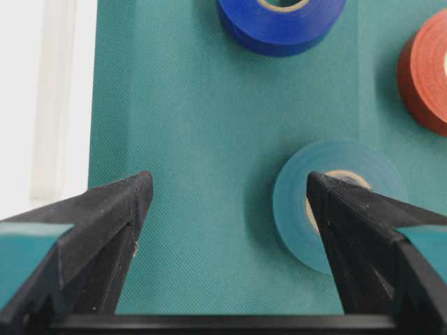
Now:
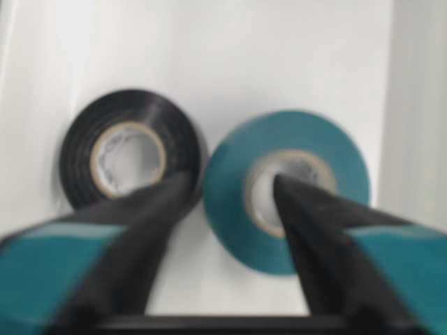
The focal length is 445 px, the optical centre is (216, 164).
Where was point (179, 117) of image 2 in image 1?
out of view
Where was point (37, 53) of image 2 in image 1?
out of view
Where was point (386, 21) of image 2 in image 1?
out of view
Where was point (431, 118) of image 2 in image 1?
out of view
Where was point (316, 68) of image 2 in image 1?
out of view
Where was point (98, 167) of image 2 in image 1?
out of view
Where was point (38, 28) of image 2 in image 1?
out of view
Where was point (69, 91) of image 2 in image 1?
out of view
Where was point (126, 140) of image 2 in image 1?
out of view
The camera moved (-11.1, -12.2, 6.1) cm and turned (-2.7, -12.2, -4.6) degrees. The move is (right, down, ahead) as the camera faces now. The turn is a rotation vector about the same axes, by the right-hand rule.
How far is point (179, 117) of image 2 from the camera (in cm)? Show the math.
In image 1: out of view, so can't triangulate
Depth by eye ≈ 20.2 cm
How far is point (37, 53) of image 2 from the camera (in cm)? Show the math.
In image 1: out of view, so can't triangulate
Depth by eye ≈ 23.7 cm
